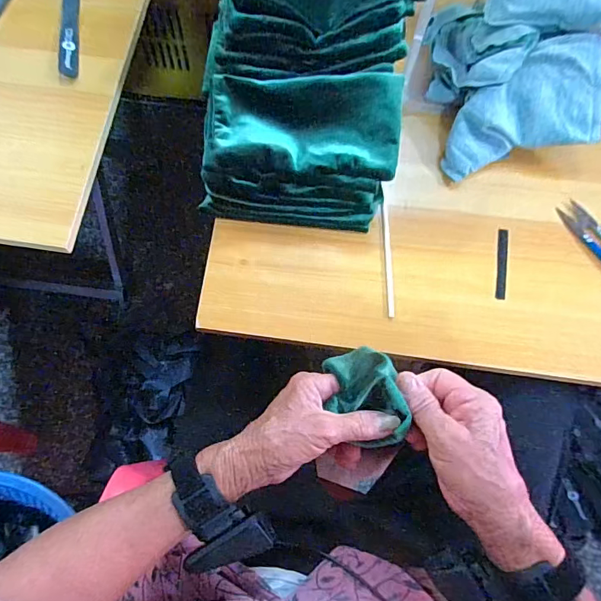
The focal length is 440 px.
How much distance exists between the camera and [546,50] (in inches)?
19.23

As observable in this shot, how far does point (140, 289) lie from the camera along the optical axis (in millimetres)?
924

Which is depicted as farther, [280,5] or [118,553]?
[280,5]

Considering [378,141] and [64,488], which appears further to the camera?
[64,488]

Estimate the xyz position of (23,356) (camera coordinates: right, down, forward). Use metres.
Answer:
(-0.596, 0.121, 0.863)

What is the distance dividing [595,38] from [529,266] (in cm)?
22.7

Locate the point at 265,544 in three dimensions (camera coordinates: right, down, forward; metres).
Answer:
(-0.028, 0.192, 0.326)

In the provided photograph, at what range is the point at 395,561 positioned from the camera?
0.409 meters

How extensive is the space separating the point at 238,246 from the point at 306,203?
0.080m

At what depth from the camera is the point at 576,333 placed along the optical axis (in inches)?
17.58

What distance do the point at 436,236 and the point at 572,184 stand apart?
0.526 ft

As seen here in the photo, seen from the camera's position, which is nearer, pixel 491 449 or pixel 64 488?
pixel 491 449

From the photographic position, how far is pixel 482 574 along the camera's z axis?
32.1 centimetres

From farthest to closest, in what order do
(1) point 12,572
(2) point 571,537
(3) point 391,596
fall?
(2) point 571,537 > (3) point 391,596 > (1) point 12,572

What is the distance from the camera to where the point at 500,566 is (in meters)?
0.313

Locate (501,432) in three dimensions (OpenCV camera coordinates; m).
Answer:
(0.140, 0.096, 0.325)

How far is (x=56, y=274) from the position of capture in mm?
925

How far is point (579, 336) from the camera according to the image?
44.6 centimetres

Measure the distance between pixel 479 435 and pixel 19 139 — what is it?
1.657 ft

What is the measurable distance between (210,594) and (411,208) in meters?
0.416

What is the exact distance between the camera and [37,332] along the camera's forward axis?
0.885 m

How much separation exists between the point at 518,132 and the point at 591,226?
0.117 metres

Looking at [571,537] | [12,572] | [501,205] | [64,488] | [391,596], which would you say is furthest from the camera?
[64,488]
